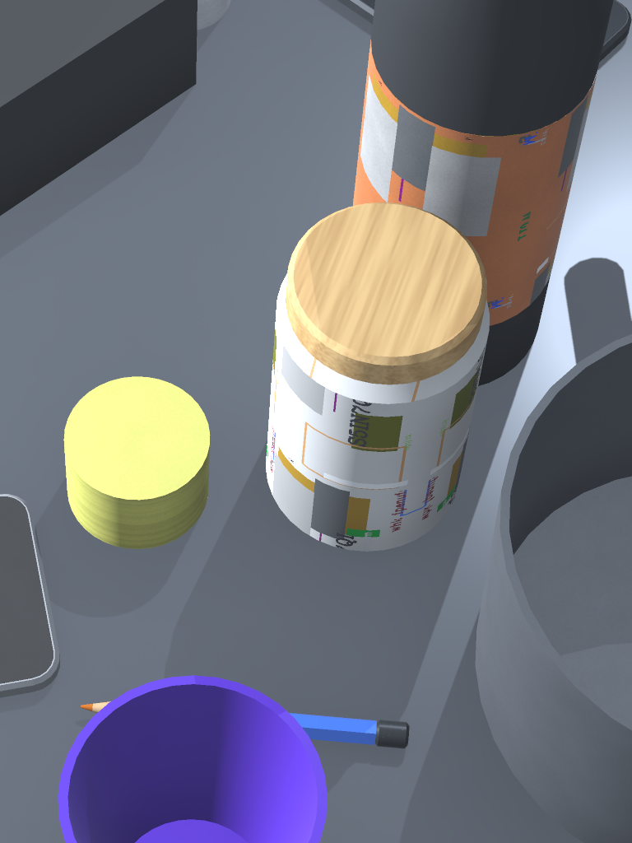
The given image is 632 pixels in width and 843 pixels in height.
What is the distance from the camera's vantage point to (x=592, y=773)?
76.3 centimetres

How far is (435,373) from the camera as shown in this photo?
772 mm

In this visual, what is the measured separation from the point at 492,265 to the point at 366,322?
8.7cm

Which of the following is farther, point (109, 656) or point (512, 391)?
point (512, 391)

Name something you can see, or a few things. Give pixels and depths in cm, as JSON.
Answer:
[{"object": "jar", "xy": [374, 374], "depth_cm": 76.6}]

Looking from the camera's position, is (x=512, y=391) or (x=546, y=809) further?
(x=512, y=391)

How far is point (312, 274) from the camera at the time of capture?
776mm

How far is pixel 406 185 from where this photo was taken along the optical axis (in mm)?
810

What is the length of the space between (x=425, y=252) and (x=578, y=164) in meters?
0.20

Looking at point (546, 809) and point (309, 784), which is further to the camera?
point (546, 809)

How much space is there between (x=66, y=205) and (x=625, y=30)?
24.6 centimetres

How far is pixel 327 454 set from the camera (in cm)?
80.8

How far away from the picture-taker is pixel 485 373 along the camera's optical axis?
0.90 m

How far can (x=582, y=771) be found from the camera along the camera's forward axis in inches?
30.24

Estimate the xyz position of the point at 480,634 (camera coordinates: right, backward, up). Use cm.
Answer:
(5.6, -82.4, -7.3)

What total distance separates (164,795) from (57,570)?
0.345 feet

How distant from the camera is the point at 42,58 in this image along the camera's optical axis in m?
0.90

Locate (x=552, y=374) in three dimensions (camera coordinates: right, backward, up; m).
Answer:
(0.090, -0.908, 0.018)
